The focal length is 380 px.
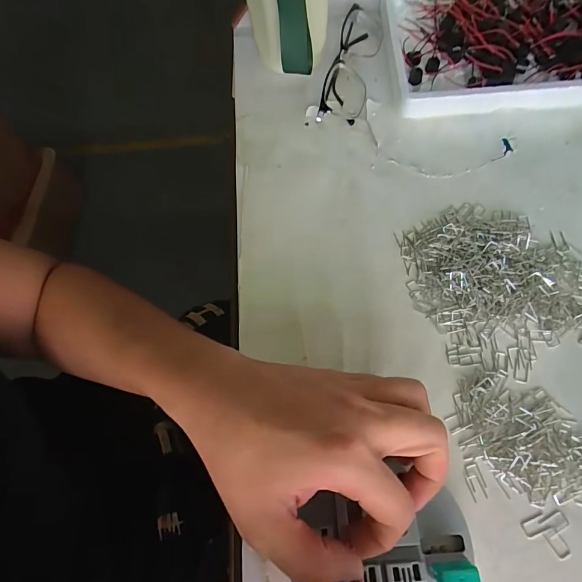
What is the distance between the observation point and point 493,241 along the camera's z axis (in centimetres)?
29.1

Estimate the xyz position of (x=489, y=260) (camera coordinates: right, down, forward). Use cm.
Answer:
(14.9, -2.3, 28.5)

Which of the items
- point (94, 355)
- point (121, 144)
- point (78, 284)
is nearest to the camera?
point (94, 355)

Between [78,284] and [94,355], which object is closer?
[94,355]

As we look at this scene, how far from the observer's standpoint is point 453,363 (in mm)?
269

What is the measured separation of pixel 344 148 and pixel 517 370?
23.0cm

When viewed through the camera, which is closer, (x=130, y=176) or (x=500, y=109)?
(x=500, y=109)

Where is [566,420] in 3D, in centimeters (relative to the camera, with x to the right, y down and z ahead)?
(18.0, 8.5, 24.8)

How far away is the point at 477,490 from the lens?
0.239 meters

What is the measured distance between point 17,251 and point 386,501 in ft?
1.022

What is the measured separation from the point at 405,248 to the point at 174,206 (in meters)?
1.144

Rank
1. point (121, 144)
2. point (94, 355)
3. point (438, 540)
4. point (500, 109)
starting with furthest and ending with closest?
point (121, 144)
point (500, 109)
point (94, 355)
point (438, 540)

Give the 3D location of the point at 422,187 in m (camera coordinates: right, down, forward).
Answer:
(0.113, -0.089, 0.327)

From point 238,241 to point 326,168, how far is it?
10.9 centimetres

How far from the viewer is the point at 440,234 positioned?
0.990ft

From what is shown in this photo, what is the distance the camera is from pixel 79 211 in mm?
1298

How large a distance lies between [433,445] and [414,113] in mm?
284

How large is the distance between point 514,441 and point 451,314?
0.090 m

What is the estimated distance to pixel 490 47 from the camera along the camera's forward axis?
33.5 centimetres

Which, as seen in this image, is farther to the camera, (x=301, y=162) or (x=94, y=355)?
(x=301, y=162)

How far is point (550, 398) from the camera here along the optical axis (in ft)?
0.839

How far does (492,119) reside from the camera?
342mm

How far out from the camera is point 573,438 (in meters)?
0.244
